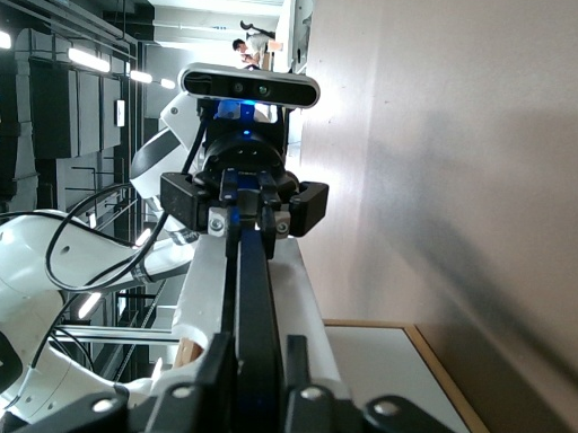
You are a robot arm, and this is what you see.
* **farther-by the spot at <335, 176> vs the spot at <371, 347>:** 44.2 cm.
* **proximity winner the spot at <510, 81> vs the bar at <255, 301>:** The bar at <255, 301>.
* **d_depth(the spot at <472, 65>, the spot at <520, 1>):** 5.8 cm.
